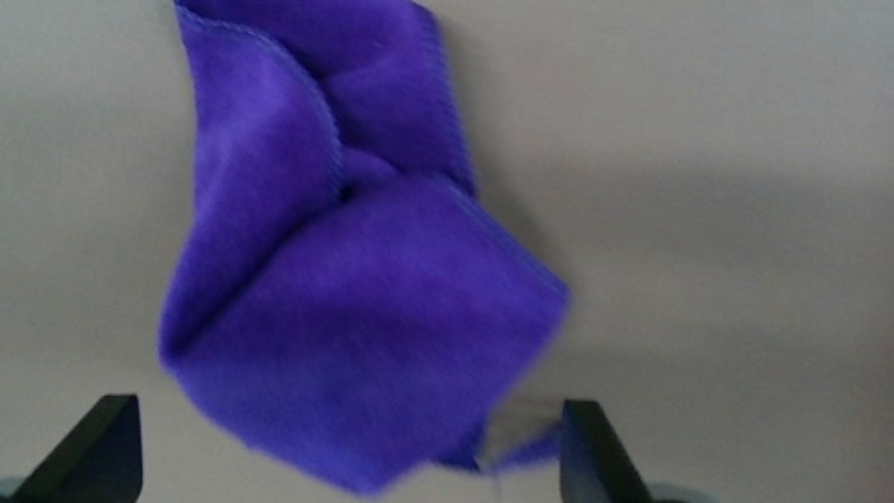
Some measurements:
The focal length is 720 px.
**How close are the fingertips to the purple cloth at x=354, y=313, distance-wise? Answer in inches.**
Something like 2.2in.

